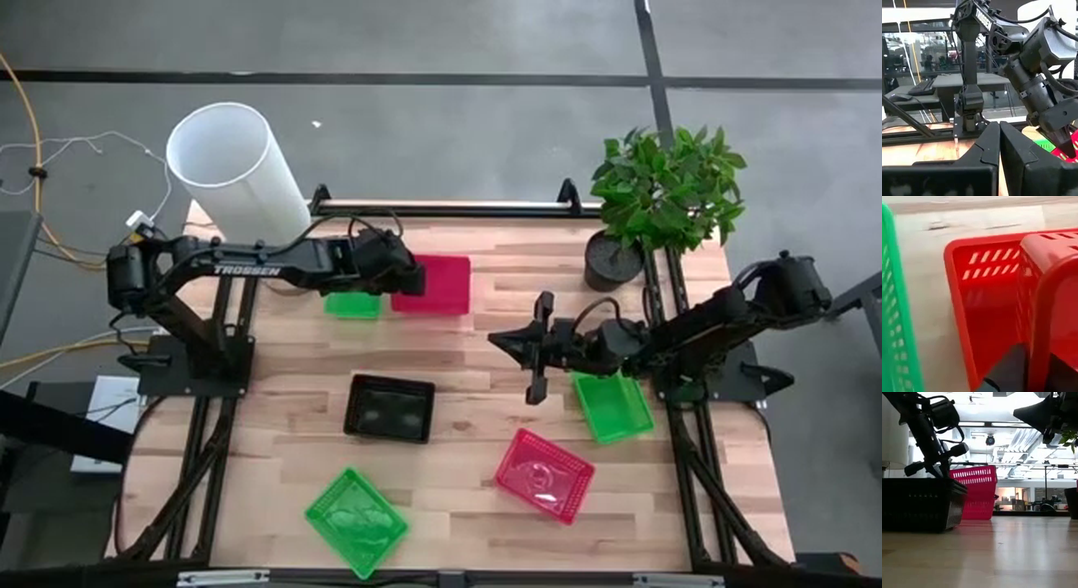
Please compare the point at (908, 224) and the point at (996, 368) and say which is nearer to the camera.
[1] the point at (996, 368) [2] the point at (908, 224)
[1]
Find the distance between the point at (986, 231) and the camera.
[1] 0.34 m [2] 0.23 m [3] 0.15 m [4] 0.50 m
[2]
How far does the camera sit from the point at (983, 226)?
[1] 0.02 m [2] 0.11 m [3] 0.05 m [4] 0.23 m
[4]
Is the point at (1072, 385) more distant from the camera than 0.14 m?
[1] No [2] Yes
[1]
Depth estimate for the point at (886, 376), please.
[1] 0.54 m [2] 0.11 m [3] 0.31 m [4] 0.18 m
[4]
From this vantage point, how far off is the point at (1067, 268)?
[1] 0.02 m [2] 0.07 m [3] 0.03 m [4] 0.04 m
[2]
